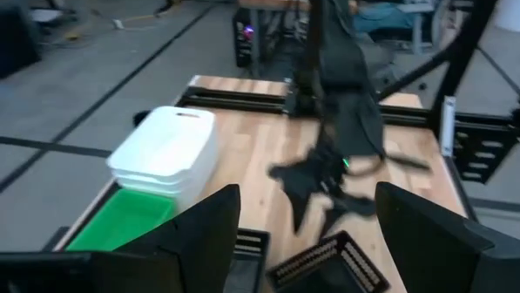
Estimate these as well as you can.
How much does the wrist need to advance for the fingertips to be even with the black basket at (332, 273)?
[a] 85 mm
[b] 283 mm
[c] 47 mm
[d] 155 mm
b
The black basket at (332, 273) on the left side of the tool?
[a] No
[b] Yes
a
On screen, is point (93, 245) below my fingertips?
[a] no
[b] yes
b
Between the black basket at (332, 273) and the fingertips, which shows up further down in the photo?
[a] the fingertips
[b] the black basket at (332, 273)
b
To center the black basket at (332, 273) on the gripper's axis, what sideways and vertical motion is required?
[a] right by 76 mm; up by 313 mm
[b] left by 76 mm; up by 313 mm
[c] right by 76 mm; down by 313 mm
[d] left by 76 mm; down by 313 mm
c
